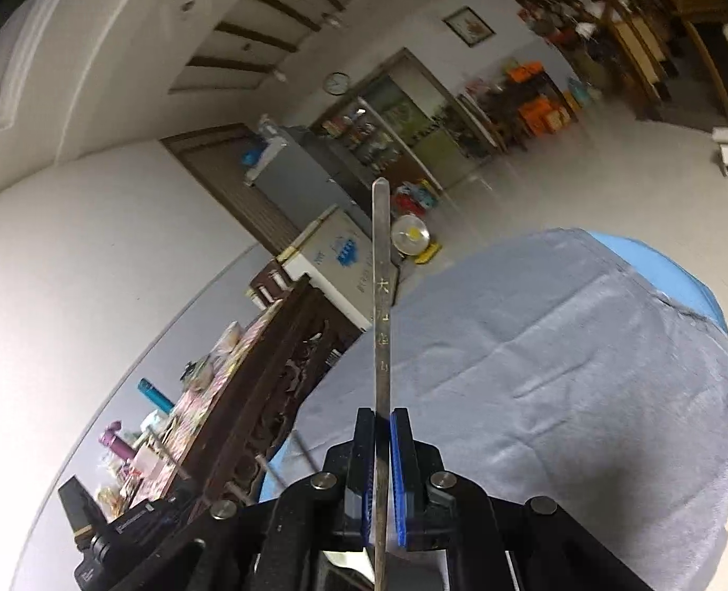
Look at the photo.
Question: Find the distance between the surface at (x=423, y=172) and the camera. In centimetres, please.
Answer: Somewhere near 440.4 cm.

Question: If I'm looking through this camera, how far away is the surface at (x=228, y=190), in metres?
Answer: Close to 2.719 m.

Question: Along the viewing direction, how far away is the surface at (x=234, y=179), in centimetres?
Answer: Estimated at 285.6 cm.

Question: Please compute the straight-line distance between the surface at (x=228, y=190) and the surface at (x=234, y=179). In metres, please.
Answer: Straight line: 0.208 m.

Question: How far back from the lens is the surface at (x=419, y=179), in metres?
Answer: The depth is 4.407 m.

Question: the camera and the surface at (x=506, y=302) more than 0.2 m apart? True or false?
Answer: true

